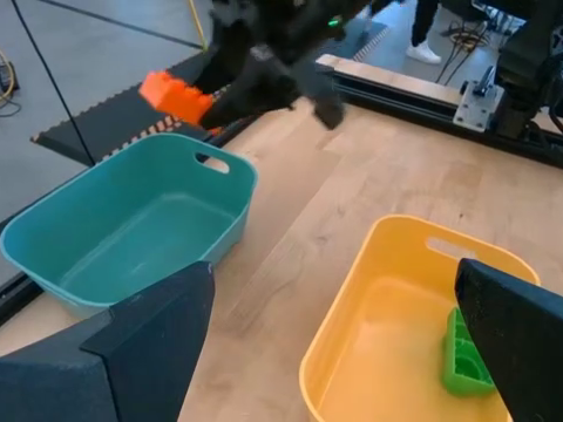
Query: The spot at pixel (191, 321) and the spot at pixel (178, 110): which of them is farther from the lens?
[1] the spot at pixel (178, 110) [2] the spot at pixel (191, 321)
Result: 1
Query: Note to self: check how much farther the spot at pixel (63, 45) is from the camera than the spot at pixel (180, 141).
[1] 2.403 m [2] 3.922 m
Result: 1
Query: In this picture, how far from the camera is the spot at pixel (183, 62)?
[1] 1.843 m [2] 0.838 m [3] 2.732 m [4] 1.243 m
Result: 3
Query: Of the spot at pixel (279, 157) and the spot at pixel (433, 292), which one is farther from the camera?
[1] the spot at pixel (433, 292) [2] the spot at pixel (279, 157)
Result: 2
